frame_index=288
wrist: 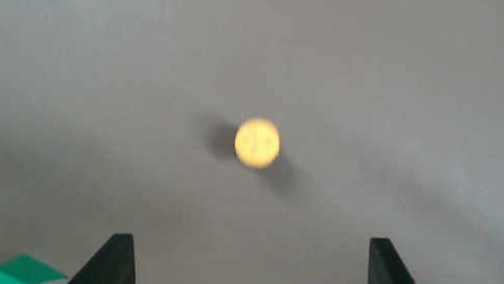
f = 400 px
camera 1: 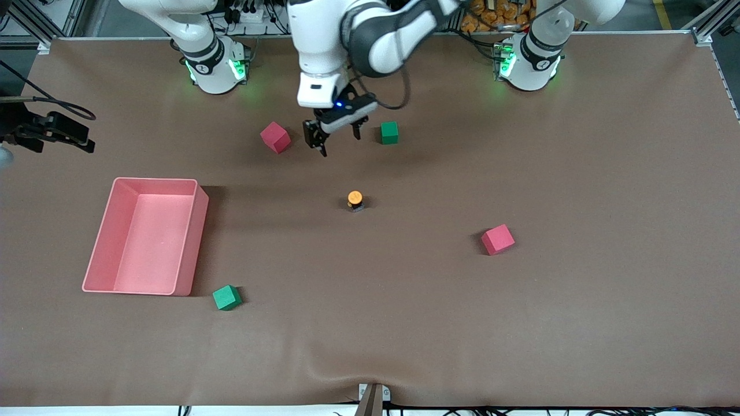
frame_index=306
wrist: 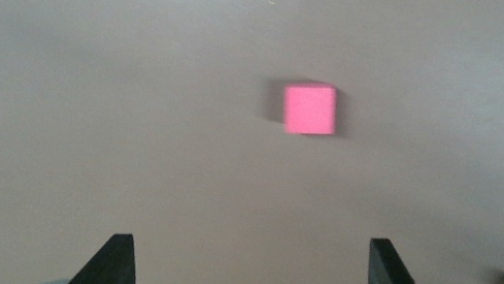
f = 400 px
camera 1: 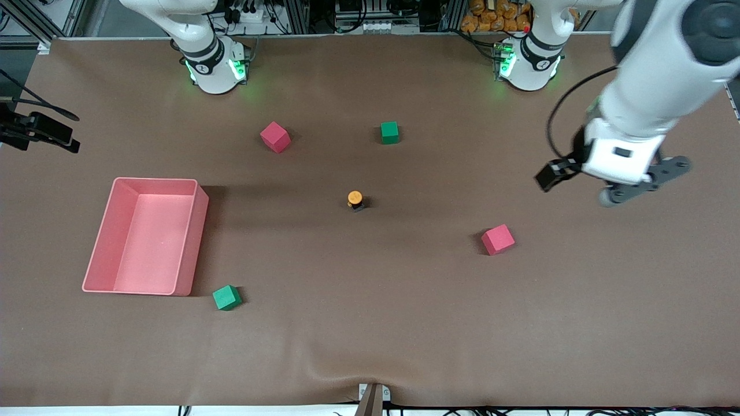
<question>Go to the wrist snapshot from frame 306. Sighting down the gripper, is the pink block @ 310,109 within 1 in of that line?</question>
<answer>no</answer>
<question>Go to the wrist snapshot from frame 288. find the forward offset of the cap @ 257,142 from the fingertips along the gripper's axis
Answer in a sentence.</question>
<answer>Ignoring sideways offset, the cap @ 257,142 is ahead of the fingertips along the gripper's axis by 7.1 in.</answer>
